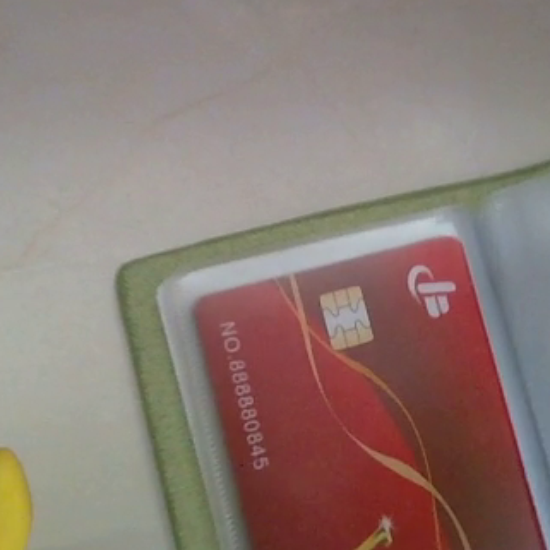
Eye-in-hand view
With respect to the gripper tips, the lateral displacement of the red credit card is 0.006 metres to the right.
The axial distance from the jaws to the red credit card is 0.028 metres.
